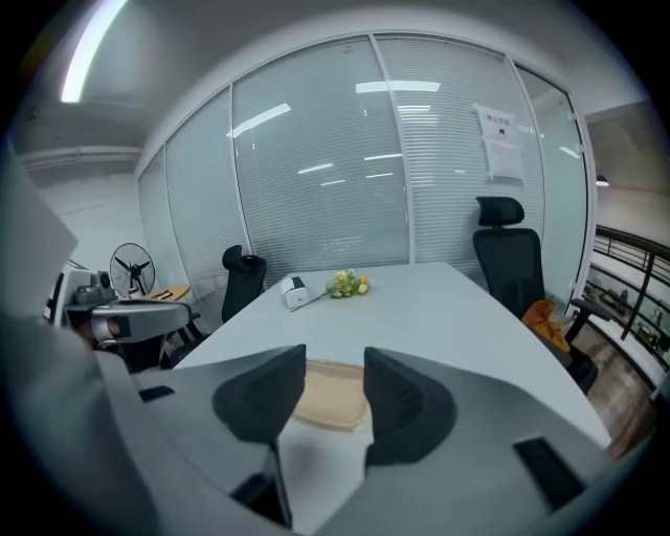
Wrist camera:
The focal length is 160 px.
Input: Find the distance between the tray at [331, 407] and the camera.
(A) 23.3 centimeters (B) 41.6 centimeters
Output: (A) 23.3 centimeters
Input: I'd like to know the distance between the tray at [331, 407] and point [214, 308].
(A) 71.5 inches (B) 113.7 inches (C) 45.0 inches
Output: (A) 71.5 inches
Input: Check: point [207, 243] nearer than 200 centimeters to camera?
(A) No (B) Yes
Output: (B) Yes
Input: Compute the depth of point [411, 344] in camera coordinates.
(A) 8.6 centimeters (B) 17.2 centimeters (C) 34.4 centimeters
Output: (C) 34.4 centimeters
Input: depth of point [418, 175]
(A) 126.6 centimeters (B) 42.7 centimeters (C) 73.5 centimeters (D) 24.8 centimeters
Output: (C) 73.5 centimeters
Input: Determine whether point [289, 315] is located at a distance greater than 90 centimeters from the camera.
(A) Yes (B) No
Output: (B) No
